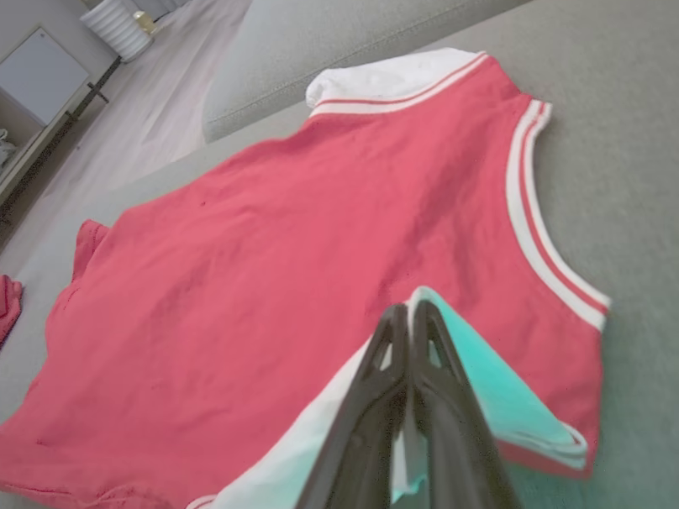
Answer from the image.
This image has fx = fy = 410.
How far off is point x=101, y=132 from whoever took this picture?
About 250.0 centimetres.

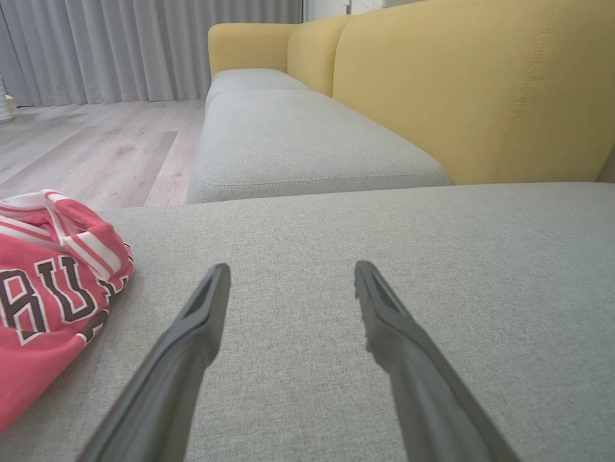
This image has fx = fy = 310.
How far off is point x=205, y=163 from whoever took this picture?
About 66.2 centimetres.

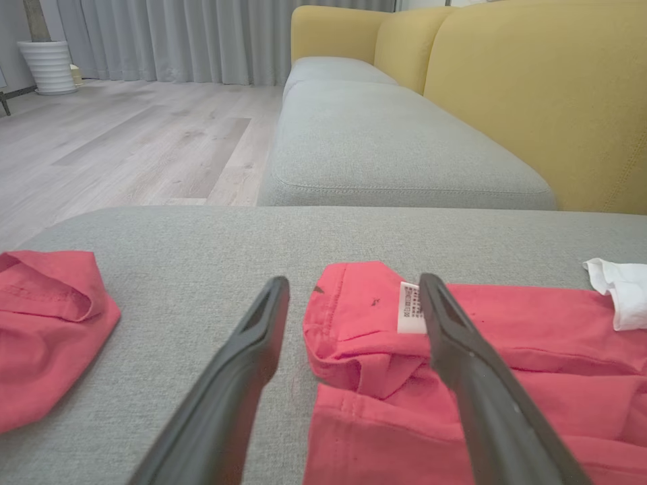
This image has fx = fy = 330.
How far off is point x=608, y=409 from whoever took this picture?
About 14.1 centimetres.

